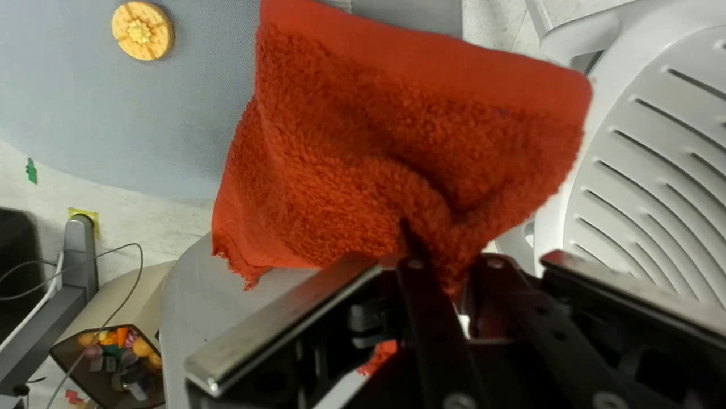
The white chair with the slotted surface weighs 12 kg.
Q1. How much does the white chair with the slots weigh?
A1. 12 kg

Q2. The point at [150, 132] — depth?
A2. Approximately 0.629m.

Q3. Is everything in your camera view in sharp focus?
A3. No, the image is somewhat soft, and the gripper parts close to the camera look blurry.

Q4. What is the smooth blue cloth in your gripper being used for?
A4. The cloth is red-orange and fuzzy, not smooth and blue; its use isn't shown.

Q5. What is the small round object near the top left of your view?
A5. It is a yellow disc with a raised, flower-like pattern on it.

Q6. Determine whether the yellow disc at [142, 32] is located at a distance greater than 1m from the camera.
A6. No.

